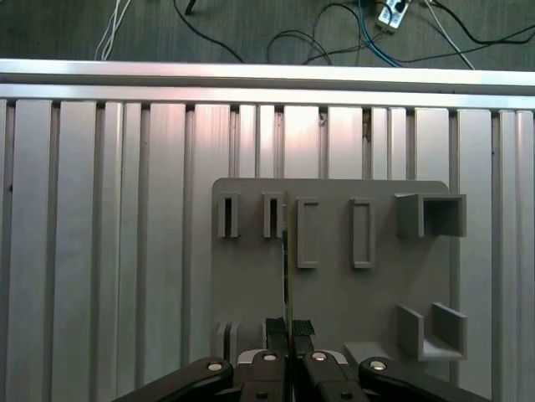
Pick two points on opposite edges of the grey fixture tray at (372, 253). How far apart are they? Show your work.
Real size ≈ 20.6 cm
Edge pixels: (212, 269), (449, 269)
Apparent size = 449 - 212 = 237 px
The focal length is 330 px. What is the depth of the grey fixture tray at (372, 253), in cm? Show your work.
Depth = focal length · real size / apparent size = 330 · 20.6 / 237 = 28.7 cm
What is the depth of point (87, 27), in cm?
113.7
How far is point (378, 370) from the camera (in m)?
0.102
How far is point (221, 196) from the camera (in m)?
0.262
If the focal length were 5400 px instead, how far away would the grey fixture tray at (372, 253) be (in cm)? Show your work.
Depth = focal length · real size / apparent size = 5400 · 20.6 / 237 = 469.4 cm
